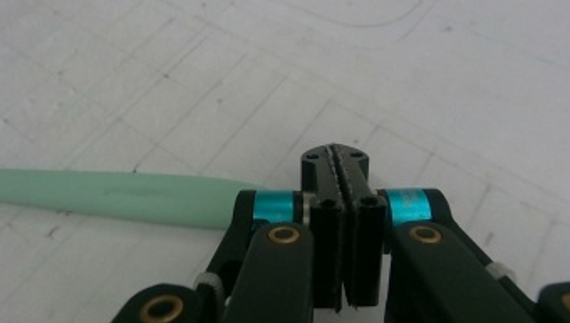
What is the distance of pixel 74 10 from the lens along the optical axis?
16.1 centimetres

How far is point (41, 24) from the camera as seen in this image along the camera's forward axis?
0.520 ft

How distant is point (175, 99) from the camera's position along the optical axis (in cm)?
13.5

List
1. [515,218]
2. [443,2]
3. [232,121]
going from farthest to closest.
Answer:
[443,2] → [232,121] → [515,218]

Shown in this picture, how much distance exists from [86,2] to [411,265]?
6.85 inches

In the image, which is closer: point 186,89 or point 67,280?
point 67,280

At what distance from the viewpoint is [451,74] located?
132mm

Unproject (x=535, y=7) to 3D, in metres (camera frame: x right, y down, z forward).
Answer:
(0.102, -0.063, 0.145)

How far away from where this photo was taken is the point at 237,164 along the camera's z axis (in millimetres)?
120

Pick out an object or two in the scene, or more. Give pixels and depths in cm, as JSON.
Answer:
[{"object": "handle", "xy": [89, 189], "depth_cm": 11.9}]

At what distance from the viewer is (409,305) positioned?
0.213 ft

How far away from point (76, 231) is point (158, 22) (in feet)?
0.30

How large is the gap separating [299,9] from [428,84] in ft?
0.20

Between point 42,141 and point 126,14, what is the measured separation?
0.07 metres

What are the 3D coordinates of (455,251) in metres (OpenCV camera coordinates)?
(0.030, 0.016, 0.063)

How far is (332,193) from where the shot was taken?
0.08m

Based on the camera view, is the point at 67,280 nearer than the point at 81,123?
Yes

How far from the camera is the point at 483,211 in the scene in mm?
108
